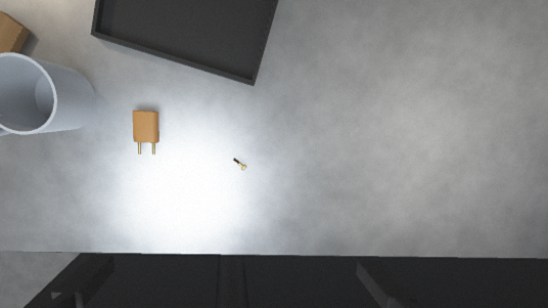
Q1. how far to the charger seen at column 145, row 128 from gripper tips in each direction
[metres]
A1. Travel 0.120 metres to the left, 0.052 metres up and 0.280 metres forward.

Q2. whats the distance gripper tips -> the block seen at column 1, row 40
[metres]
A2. Something like 0.426 metres.

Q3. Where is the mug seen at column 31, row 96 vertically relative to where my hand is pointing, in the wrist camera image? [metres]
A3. That's 0.091 metres up, gripper frame.

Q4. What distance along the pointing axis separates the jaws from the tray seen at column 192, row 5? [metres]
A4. Still 0.295 metres.

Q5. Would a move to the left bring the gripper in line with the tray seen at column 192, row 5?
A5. Yes.

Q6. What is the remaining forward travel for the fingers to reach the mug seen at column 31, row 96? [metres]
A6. Around 0.281 metres to go.

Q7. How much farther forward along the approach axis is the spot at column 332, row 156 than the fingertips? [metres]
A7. That'd be 0.309 metres.

